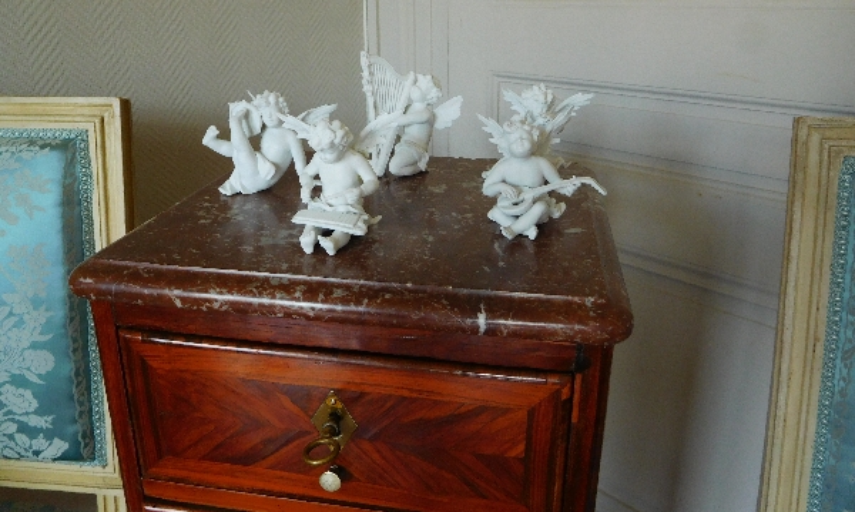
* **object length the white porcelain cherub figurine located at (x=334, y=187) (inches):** 4.1
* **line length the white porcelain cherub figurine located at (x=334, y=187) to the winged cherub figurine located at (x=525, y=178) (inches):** 6.1
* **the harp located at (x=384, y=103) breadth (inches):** 1.5
